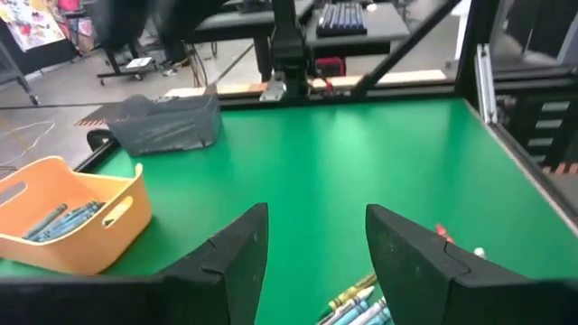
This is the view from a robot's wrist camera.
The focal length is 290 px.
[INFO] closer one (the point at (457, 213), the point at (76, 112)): point at (457, 213)
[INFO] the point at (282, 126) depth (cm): 59.7
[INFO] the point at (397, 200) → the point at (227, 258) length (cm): 35.8
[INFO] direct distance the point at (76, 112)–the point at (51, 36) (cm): 244.3
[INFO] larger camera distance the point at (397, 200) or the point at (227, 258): point at (397, 200)
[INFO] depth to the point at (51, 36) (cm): 465.1
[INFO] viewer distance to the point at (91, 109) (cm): 332.2
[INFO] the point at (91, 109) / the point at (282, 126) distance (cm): 359.1
